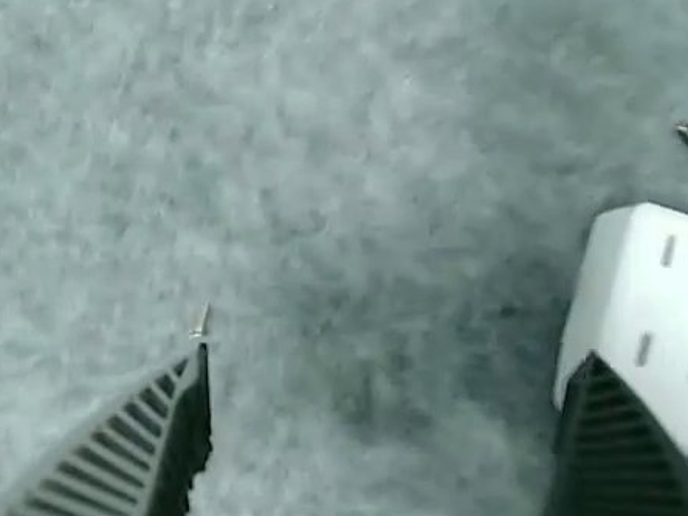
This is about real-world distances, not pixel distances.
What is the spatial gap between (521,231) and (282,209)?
51 millimetres

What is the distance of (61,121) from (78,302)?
0.039m

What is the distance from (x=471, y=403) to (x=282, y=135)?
70 mm

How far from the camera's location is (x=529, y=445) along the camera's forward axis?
158 millimetres

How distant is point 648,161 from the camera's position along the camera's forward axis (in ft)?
0.516

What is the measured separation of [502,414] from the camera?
6.14 inches

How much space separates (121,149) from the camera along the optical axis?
145mm

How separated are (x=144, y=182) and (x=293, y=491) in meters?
0.074

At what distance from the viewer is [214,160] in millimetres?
147

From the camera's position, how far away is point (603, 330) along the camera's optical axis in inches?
5.57

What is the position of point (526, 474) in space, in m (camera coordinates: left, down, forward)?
(-0.039, 0.046, 0.158)

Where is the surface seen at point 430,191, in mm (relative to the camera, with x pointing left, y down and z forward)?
(-18, -14, 152)

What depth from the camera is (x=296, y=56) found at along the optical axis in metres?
0.149

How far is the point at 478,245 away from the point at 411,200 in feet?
0.056

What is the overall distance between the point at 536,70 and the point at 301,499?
0.104 metres

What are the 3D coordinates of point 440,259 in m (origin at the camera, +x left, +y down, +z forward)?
(-0.020, 0.000, 0.153)

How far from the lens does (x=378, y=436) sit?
15.4 cm

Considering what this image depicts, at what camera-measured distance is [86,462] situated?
3.43 inches
